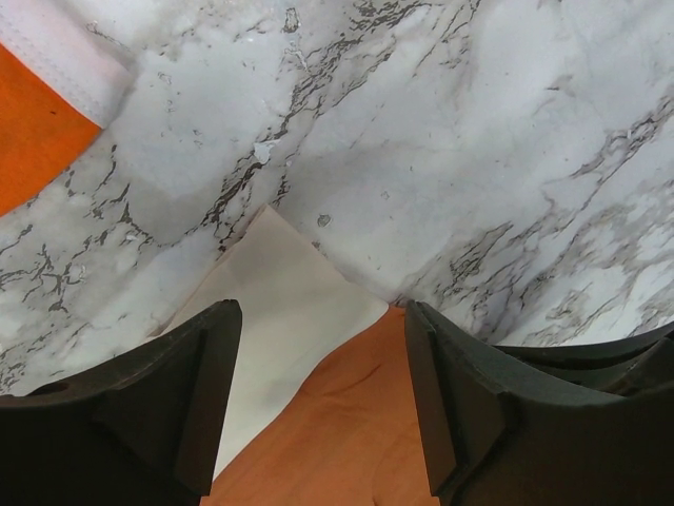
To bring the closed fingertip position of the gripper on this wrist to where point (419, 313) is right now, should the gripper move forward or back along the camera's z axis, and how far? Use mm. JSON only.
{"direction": "back", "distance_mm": 23}

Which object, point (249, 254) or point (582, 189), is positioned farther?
point (582, 189)

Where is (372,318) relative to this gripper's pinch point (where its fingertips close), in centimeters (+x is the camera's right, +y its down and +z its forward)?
(2.2, 1.1, 5.3)

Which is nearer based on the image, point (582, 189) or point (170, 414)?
point (170, 414)

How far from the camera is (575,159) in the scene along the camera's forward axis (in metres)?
0.21

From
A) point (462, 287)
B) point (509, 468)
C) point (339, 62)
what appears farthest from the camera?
point (462, 287)

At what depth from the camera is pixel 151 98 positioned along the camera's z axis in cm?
13.1

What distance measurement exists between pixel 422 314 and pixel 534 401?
0.07 m

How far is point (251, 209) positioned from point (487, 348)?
100 millimetres

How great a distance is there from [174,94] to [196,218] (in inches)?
1.70

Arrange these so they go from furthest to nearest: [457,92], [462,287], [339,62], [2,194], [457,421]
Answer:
[462,287]
[457,92]
[339,62]
[2,194]
[457,421]

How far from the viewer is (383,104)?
0.16 meters

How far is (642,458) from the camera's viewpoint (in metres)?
0.04

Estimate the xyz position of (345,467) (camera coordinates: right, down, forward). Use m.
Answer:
(0.003, 0.122, 0.239)

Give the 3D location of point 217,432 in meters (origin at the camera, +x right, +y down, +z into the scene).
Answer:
(-0.036, 0.052, 0.121)

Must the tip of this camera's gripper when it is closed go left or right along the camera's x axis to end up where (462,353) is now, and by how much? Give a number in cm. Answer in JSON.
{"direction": "right", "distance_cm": 3.4}

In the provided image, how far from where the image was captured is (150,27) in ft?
0.40

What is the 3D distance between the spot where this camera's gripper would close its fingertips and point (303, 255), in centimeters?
3.4

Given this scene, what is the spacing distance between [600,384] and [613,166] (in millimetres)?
133

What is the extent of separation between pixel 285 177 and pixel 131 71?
0.198ft

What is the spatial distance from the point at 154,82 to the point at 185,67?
0.036 feet

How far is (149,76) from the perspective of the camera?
0.13 metres

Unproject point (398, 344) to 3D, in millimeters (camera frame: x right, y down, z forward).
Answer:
(30, 45, 214)

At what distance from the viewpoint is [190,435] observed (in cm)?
9.9

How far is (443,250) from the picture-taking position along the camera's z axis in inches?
7.93

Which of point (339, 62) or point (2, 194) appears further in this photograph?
point (339, 62)

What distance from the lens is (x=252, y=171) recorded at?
152mm
